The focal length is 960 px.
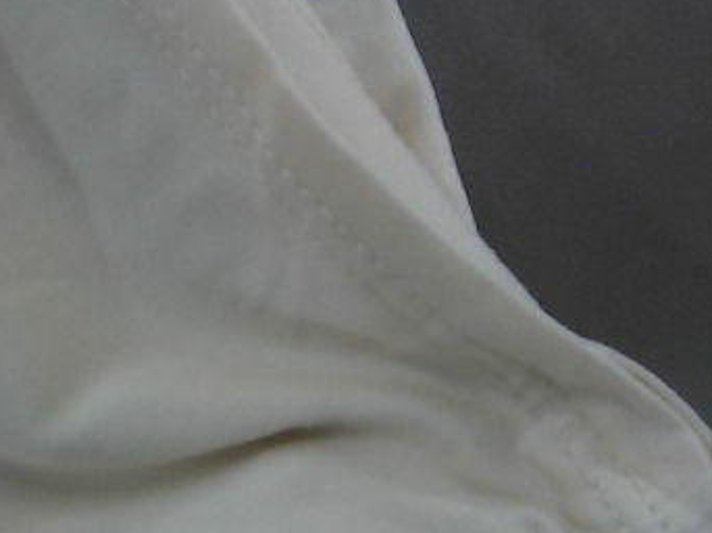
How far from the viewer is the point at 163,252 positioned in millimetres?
159

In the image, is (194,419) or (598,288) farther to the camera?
(598,288)

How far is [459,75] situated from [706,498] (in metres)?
0.08

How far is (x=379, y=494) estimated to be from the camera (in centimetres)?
15.4

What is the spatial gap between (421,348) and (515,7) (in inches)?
2.48

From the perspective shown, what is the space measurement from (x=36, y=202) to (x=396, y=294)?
63 mm

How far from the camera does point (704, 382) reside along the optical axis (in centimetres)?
17.8

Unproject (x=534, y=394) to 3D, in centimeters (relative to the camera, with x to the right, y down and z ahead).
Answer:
(2.8, 2.0, 15.6)

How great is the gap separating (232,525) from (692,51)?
112 mm

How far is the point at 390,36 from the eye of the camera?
0.17m

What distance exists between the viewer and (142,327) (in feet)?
0.52

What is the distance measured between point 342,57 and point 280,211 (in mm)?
29

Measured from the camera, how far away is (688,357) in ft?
0.58

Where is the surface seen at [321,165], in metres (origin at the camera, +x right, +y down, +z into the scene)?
(-0.006, -0.016, 0.155)

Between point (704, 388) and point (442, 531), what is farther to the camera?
point (704, 388)

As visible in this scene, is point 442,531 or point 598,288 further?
point 598,288

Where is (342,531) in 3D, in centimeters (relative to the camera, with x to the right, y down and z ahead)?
(-0.2, 4.1, 15.2)

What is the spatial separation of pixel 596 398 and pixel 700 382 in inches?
1.27

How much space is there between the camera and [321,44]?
0.524 feet

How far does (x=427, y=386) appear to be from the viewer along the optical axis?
0.16 metres

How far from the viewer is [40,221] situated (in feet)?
0.52
